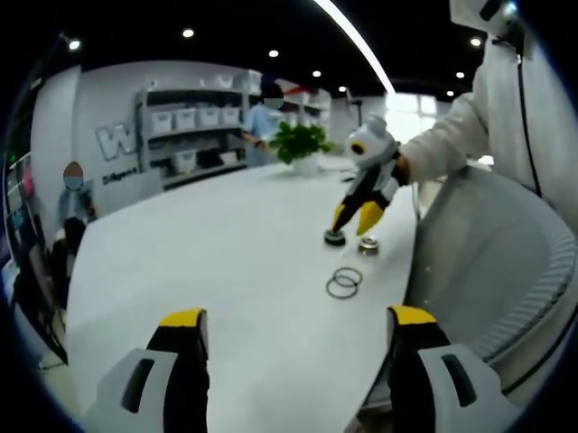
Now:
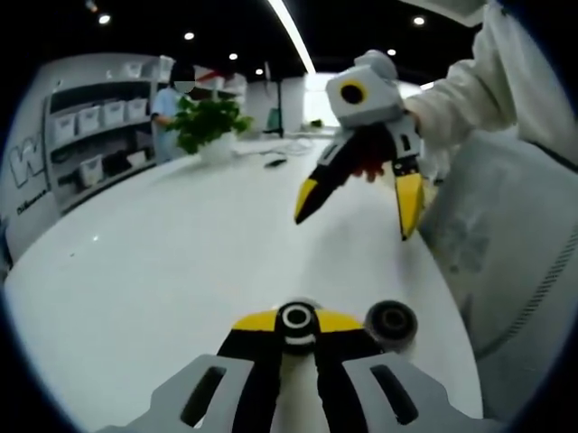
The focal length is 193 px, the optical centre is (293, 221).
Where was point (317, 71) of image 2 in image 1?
[396, 91]
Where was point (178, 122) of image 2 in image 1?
[278, 140]
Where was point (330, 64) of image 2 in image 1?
[406, 84]
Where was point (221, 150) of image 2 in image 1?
[310, 164]
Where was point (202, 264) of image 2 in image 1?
[300, 220]
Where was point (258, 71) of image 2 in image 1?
[341, 89]
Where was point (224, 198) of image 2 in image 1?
[312, 197]
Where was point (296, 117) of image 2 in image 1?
hidden
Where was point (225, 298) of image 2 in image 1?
[309, 230]
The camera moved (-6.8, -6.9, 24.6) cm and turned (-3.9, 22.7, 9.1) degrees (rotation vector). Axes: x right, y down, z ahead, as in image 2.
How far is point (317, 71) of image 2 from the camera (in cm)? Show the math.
Same point in image 1: (396, 91)
Lens distortion: too large to triangulate
Estimated depth ≈ 393.9 cm
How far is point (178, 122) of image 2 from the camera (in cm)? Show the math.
Same point in image 1: (278, 140)
Lens distortion: too large to triangulate
Estimated depth ≈ 56.5 cm
